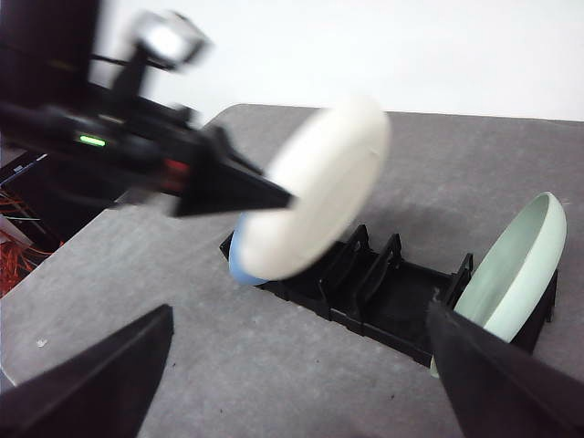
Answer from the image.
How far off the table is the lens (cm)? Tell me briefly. The camera is at 45 centimeters.
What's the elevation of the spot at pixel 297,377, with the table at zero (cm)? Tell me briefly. Its height is 0 centimeters.
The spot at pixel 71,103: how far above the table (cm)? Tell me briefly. It's 38 centimeters up.
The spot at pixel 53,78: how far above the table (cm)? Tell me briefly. Its height is 40 centimeters.
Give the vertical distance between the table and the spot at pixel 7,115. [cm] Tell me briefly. Its height is 39 centimeters.
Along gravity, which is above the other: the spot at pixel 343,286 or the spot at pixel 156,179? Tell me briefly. The spot at pixel 156,179 is higher.
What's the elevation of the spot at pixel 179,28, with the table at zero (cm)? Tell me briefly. It's 39 centimeters up.
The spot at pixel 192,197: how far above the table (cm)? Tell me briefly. Its height is 30 centimeters.
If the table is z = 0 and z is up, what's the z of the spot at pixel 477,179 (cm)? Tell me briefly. It's 0 centimeters up.
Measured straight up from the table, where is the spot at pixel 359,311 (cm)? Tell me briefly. It's 4 centimeters up.
